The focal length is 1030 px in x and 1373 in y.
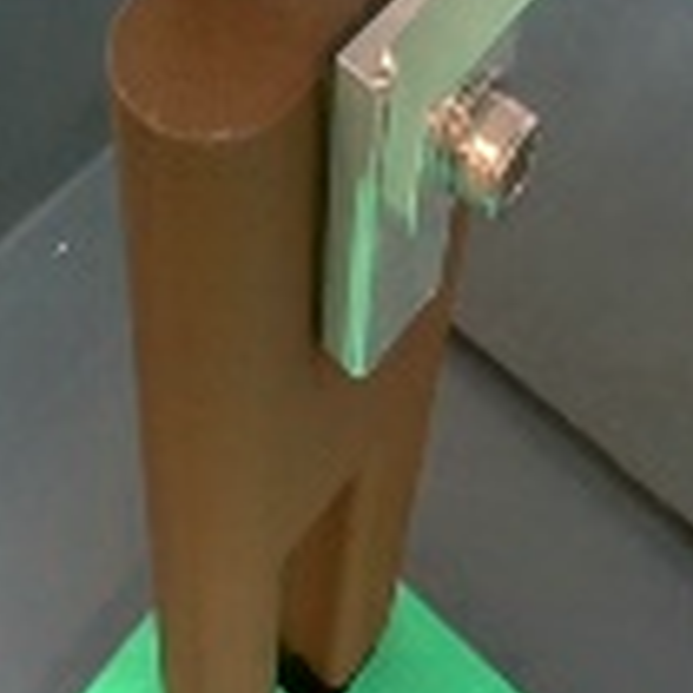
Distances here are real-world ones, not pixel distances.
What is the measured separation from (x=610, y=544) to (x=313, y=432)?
205 mm

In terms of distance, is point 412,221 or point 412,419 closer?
point 412,221

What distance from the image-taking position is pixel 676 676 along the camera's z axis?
0.31m

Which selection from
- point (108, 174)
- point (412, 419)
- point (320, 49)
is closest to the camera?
point (320, 49)

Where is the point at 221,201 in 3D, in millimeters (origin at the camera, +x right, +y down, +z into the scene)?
(-14, -12, 114)

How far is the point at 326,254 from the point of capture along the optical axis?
131 millimetres

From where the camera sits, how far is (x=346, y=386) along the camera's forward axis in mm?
157

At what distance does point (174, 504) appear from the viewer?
0.489ft

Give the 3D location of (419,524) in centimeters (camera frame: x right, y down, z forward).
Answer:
(2.3, 4.3, 33.1)

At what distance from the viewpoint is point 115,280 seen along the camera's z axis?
370 millimetres

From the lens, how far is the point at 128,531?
0.32 metres

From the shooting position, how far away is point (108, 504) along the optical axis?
32.3cm

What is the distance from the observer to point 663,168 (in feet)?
1.09

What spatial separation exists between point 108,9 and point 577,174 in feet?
0.58

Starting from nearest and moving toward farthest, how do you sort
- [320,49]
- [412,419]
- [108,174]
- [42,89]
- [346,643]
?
[320,49], [412,419], [346,643], [42,89], [108,174]

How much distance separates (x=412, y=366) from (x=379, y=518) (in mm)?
34

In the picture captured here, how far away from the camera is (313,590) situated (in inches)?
8.40

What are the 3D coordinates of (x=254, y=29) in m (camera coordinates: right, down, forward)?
(-0.011, -0.027, 0.118)

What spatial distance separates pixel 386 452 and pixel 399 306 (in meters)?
0.05

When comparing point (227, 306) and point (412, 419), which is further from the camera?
point (412, 419)

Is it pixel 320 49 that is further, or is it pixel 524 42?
pixel 524 42

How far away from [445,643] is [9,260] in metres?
0.20

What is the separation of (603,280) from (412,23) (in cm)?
24.2
